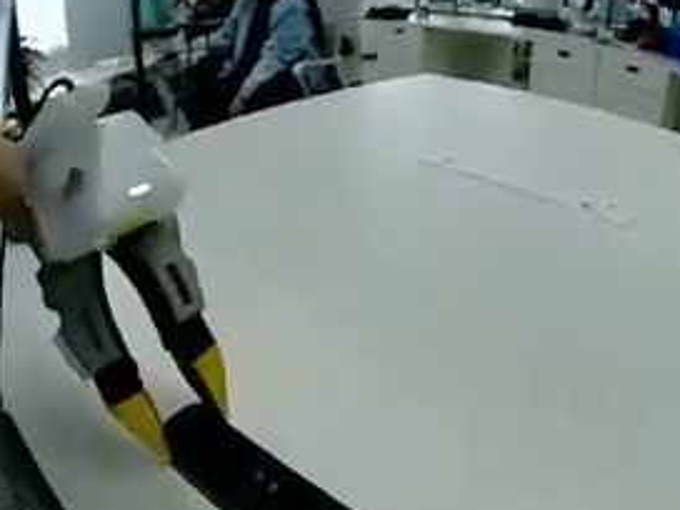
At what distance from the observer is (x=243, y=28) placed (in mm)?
2201

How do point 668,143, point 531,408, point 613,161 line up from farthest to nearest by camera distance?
point 668,143
point 613,161
point 531,408

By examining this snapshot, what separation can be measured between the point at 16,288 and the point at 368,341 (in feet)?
1.348

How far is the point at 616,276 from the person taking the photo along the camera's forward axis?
17.15 inches

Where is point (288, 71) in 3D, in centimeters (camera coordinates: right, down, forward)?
(-23.7, -78.7, 215.4)

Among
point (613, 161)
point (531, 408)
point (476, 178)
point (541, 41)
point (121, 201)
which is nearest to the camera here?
point (121, 201)

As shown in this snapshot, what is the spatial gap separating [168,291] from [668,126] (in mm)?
2648

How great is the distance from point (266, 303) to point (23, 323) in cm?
25.2

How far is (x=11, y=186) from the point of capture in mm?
258

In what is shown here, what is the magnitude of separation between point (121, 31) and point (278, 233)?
341.2 cm

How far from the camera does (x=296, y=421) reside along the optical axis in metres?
0.314

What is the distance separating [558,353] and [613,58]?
248.1 cm

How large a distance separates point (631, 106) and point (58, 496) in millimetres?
2686

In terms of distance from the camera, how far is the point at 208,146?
86.8cm

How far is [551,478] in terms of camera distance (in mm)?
255

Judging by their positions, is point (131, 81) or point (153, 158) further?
point (131, 81)

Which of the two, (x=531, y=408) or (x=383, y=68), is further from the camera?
(x=383, y=68)

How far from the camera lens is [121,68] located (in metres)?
2.112

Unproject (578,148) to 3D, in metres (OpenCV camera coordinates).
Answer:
(0.370, -0.185, 0.775)

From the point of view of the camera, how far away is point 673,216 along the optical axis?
55.9 cm

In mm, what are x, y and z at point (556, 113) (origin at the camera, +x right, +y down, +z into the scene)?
(418, -303, 982)

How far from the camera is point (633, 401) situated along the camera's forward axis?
30.0 centimetres

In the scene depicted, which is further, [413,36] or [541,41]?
[413,36]
